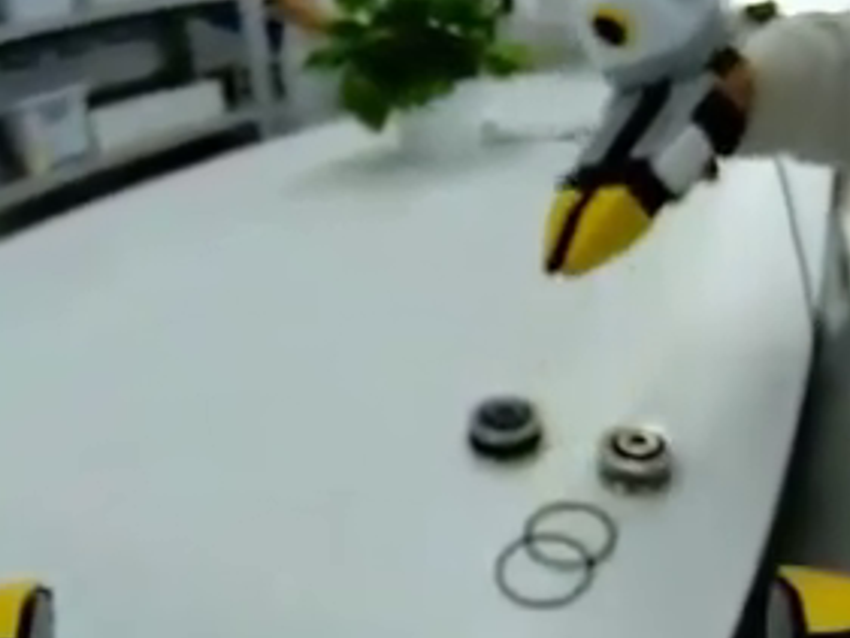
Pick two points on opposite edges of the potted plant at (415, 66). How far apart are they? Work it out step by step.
Actual size ≈ 33.9 cm
Edges: (307, 66), (527, 66)
Apparent size = 527 - 307 = 220 px
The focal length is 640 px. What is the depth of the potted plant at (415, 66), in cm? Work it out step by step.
Depth = focal length × actual size / apparent size = 640 × 33.9 / 220 = 98.6 cm
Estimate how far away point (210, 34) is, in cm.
297.0
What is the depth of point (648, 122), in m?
0.33
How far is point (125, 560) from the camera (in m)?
0.29
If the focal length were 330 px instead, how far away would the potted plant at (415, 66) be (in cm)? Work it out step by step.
Depth = focal length × actual size / apparent size = 330 × 33.9 / 220 = 50.9 cm
